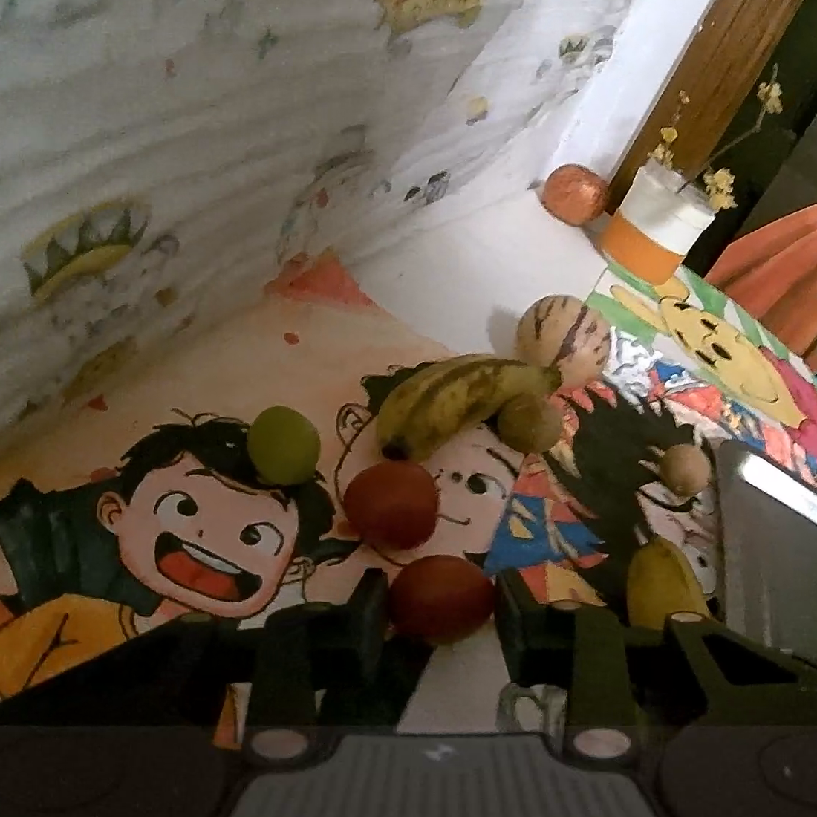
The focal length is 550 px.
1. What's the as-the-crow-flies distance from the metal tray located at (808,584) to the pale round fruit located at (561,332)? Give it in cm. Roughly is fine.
approximately 22 cm
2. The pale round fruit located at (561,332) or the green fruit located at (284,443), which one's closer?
the green fruit
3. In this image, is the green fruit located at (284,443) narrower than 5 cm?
yes
